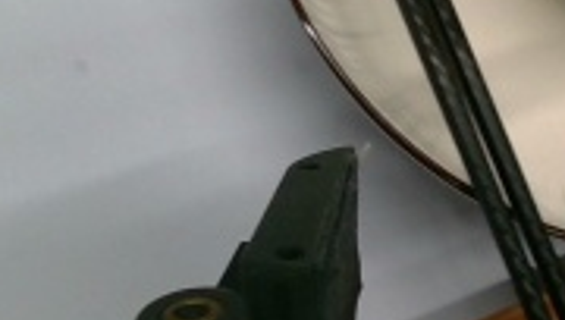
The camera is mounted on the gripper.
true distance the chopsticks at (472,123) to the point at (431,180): 3.5 centimetres.
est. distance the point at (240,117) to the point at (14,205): 5.2 centimetres.
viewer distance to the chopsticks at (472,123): 14.1 centimetres.
